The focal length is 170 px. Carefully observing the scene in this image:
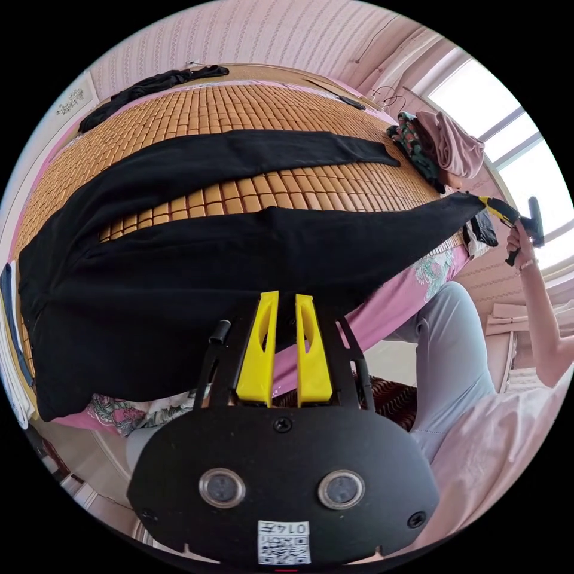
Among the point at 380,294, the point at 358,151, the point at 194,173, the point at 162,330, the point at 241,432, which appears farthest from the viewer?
the point at 358,151

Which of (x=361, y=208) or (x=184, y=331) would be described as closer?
(x=184, y=331)

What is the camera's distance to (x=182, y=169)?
0.180m

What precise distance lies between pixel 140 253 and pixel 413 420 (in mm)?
572

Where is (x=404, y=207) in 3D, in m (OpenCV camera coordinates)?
(0.300, -0.222, 0.345)

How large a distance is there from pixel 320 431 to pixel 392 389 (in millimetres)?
533

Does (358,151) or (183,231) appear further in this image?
(358,151)

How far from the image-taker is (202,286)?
17.2 centimetres

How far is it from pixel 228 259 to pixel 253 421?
0.555 feet

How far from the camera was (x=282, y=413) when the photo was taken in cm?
4.9

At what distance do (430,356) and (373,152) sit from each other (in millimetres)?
590

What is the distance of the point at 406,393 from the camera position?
1.158ft

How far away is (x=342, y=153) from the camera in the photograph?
31.4 centimetres

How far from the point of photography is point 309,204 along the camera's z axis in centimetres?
25.3

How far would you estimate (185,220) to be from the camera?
0.185m

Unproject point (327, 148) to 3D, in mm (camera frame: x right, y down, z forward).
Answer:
(90, -338, 305)

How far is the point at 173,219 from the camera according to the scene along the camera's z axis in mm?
185

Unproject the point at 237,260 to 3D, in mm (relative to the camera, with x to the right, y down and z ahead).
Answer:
(-59, -37, 186)

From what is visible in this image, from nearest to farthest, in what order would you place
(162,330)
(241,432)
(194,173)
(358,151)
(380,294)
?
(241,432), (162,330), (194,173), (380,294), (358,151)

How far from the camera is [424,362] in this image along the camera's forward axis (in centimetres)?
31.8

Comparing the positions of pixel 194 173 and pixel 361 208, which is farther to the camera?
pixel 361 208

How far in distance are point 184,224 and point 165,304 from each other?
10.5 cm

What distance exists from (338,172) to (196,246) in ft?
1.048
